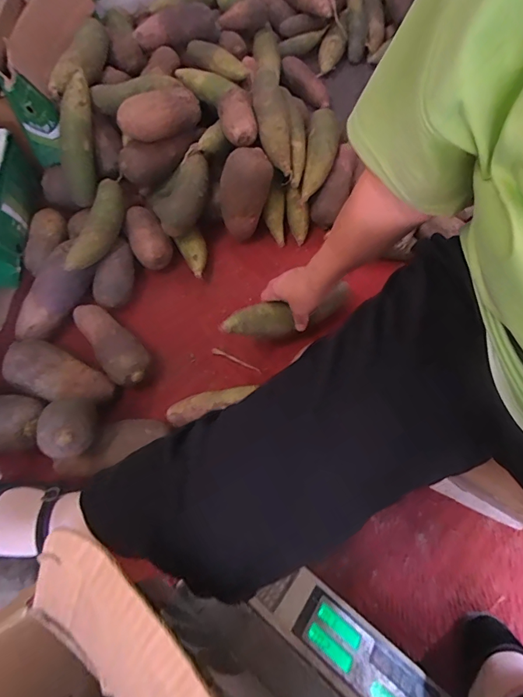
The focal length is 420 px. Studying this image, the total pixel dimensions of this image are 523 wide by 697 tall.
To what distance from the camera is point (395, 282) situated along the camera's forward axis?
36.7 centimetres

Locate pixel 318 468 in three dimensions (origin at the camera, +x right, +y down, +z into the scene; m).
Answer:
(0.037, 0.076, 0.273)

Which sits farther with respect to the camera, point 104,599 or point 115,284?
point 115,284

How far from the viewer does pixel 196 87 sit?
0.813 meters

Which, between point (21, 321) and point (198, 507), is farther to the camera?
point (21, 321)

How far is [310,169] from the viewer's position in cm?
75.5

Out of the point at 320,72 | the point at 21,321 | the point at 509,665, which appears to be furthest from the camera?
the point at 320,72

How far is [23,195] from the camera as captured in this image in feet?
2.600

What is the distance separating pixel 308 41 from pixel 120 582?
123.6 centimetres

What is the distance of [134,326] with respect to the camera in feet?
2.365

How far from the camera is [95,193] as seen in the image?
31.31 inches

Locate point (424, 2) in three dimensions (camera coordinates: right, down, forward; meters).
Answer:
(0.103, -0.219, 0.251)

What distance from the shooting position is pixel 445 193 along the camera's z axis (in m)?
0.320

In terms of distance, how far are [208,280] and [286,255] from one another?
0.516 ft

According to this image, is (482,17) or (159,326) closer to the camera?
(482,17)

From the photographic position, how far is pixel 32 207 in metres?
0.821

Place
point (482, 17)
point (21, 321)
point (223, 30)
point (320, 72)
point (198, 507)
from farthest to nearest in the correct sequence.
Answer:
point (320, 72) > point (223, 30) > point (21, 321) > point (198, 507) > point (482, 17)

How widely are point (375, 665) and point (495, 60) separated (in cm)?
59.5

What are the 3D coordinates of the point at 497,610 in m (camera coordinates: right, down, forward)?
(0.311, 0.343, 0.557)

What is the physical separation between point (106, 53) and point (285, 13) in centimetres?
53.3

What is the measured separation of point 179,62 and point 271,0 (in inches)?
15.27

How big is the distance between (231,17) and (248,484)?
3.554ft

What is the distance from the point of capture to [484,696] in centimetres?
43.6
